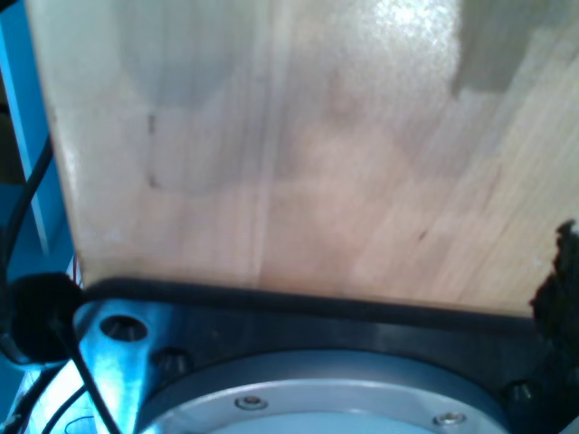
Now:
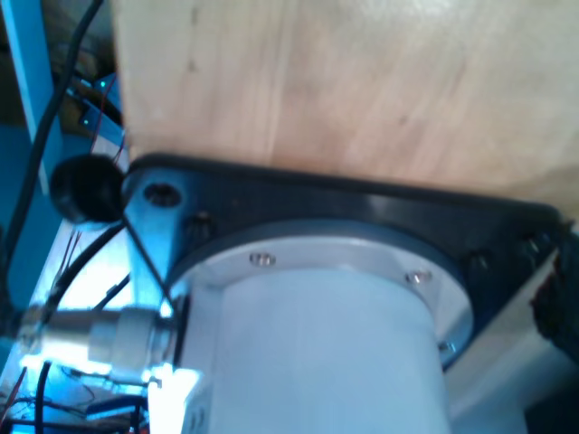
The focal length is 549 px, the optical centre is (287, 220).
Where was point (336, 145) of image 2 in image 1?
[339, 264]
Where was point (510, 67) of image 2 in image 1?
[559, 174]
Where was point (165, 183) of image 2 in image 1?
[126, 315]
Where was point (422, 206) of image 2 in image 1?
[449, 335]
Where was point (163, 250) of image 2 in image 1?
[128, 389]
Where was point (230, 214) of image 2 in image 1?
[210, 347]
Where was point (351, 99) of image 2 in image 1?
[356, 214]
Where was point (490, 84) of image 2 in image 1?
[534, 194]
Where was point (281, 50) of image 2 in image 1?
[265, 159]
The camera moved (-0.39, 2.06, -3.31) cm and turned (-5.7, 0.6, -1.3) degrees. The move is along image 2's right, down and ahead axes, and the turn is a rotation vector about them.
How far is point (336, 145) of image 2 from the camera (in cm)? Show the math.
Same point in image 1: (339, 264)
Lens distortion: small
Corrected for the turn = (339, 264) rotated by (5.7, -0.6, 1.3) degrees = (333, 210)
Shift in y = 210 - 145 = 65 px
Pixels from centre = 210 - 220 = -10 px
Depth = (focal length * move down - pixels from centre * move ahead) / shift = (549 * 2.06 - (-10) * (-3.31)) / 65 = (1130.94 - 33.1) / 65 = 1097.84 / 65 = 16.9 cm
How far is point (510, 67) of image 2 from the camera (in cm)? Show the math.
Same point in image 1: (559, 174)
Lens distortion: small
Corrected for the turn = (559, 174) rotated by (5.7, -0.6, 1.3) degrees = (557, 125)
Shift in y = 125 - 67 = 58 px
Pixels from centre = 125 - 220 = -95 px
Depth = (focal length * move down - pixels from centre * move ahead) / shift = (549 * 2.06 - (-95) * (-3.31)) / 58 = (1130.94 - 314.45) / 58 = 816.49 / 58 = 14.1 cm
